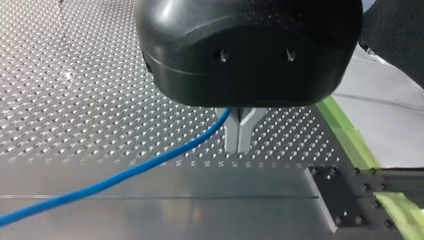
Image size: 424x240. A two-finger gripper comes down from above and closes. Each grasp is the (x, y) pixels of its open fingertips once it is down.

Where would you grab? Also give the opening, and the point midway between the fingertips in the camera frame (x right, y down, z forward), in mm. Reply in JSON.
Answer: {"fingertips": [[142, 159], [156, 176]], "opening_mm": 34, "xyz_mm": [-85, 49, 392]}

